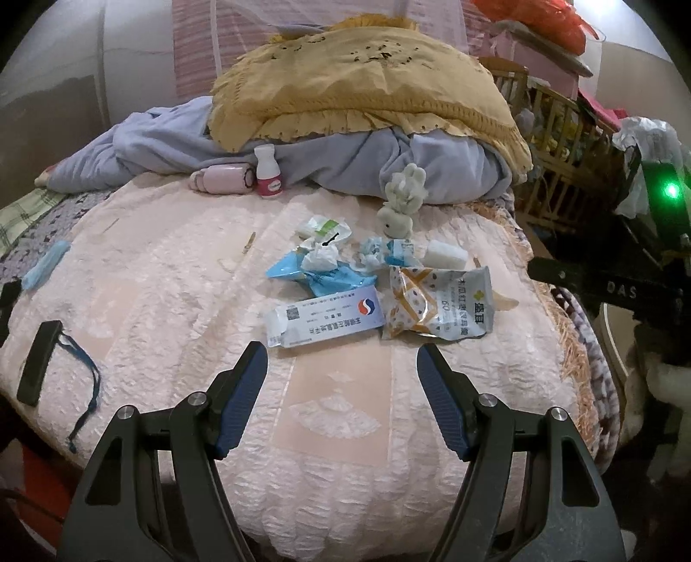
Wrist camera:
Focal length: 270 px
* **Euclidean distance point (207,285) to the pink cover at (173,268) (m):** 0.080
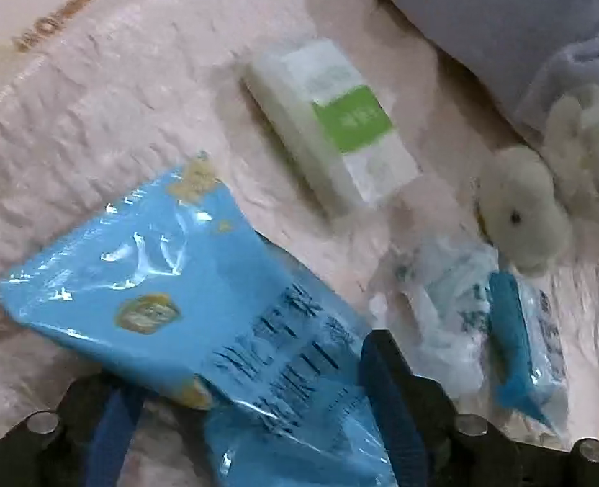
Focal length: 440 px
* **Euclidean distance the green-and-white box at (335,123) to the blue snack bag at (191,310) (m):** 0.097
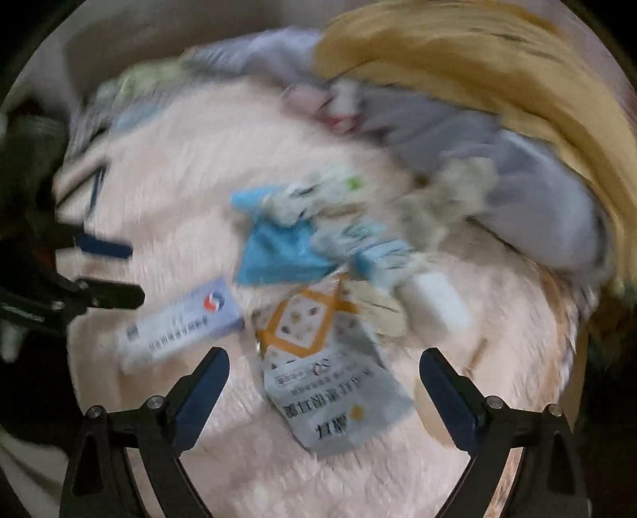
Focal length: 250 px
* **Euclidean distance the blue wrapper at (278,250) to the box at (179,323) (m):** 0.106
